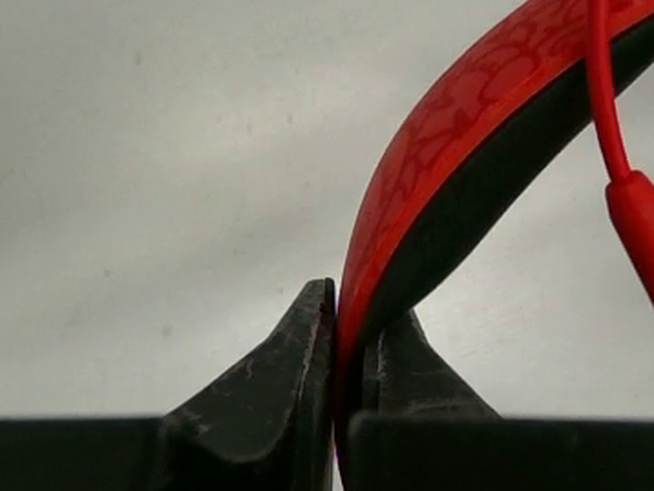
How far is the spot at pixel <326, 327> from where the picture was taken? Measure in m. around 0.117 m
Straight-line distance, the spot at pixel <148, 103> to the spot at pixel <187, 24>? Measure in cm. around 4.8 cm
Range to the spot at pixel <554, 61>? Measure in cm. around 8.9 cm
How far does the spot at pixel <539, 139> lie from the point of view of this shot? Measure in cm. around 9.7 cm
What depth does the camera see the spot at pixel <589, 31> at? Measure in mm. around 87 mm
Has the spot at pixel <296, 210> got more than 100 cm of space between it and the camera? no
